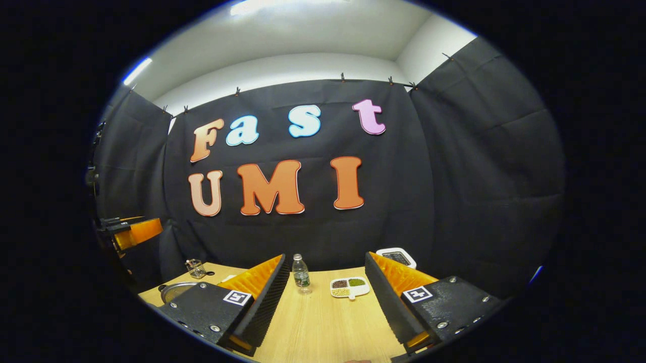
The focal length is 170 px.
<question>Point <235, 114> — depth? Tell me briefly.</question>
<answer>Point <235, 114> is at a depth of 32 inches.</answer>
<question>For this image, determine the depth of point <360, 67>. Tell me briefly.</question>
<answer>Point <360, 67> appears at a camera distance of 45 inches.</answer>
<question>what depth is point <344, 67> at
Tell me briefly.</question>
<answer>Point <344, 67> has a depth from the camera of 45 inches.</answer>
